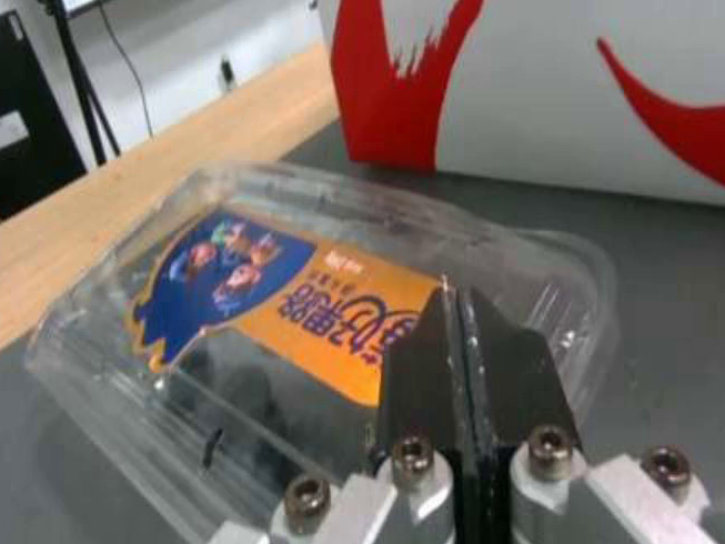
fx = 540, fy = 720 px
How big is the depth gap between the spot at pixel (66, 142) and the spot at pixel (501, 151)?
A. 199.9 cm
B. 426.7 cm
C. 136.8 cm
D. 292.0 cm

A. 199.9 cm

What's the distance to the spot at pixel (514, 70) from the camera position?
A. 22.7 cm
B. 10.5 cm
C. 15.4 cm
D. 7.1 cm

A. 22.7 cm

Of the spot at pixel (388, 471) and the spot at pixel (39, 100), which has the smaller depth?
A. the spot at pixel (39, 100)
B. the spot at pixel (388, 471)

B. the spot at pixel (388, 471)

Which is the more distant of the spot at pixel (49, 168) and the spot at pixel (489, 486)?
A. the spot at pixel (49, 168)
B. the spot at pixel (489, 486)

A. the spot at pixel (49, 168)

how far away is the spot at pixel (388, 471) from the spot at pixel (489, 486)
Answer in cm.

2.0 cm.

